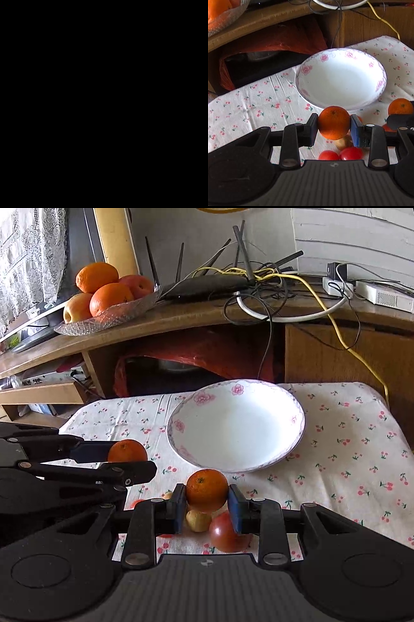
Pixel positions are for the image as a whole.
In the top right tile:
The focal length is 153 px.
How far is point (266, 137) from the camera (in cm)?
8.0
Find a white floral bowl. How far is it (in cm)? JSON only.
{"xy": [312, 64], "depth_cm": 34.7}
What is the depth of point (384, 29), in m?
0.437
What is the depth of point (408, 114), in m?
0.137
